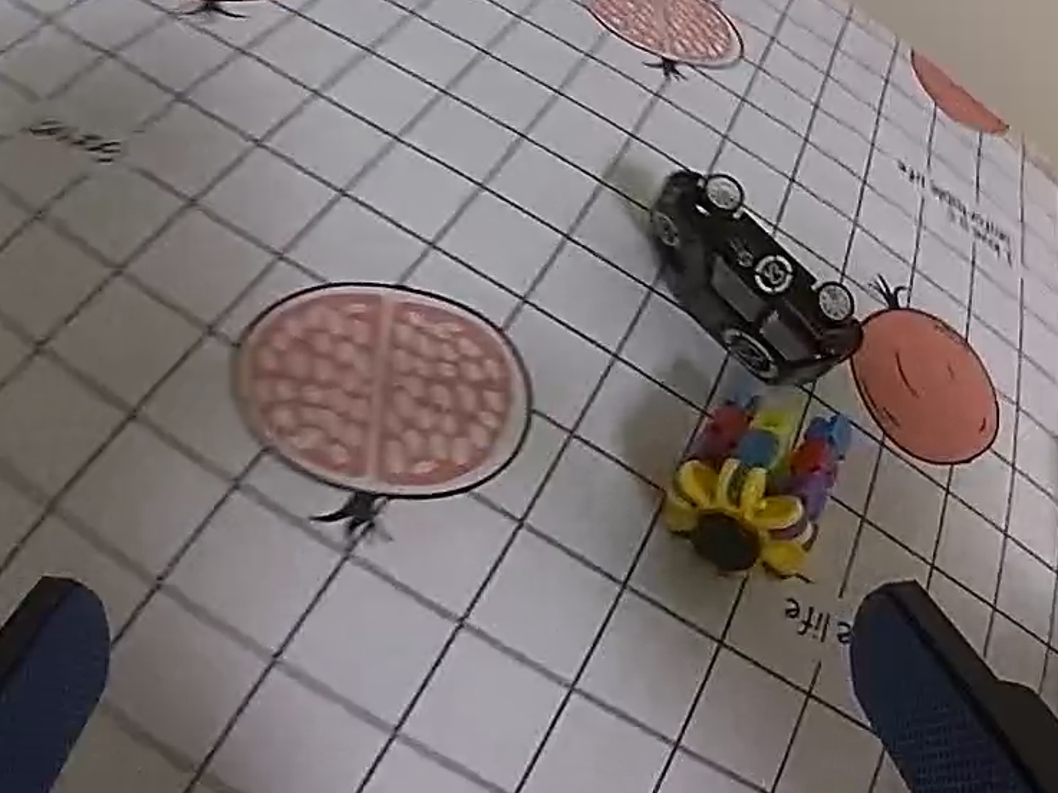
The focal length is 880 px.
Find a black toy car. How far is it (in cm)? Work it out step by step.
Pixel: (784, 324)
Opposite edges: (658, 197), (835, 365)
Span in pixels = √((835 - 658)² + (365 - 197)²) = 244 px
Real span ≈ 6.9 cm
Depth = focal length · real span / span in pixels = 880 · 6.9 / 244 = 24.9 cm
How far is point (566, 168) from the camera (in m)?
0.275
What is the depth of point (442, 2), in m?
0.306
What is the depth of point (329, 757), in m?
0.165
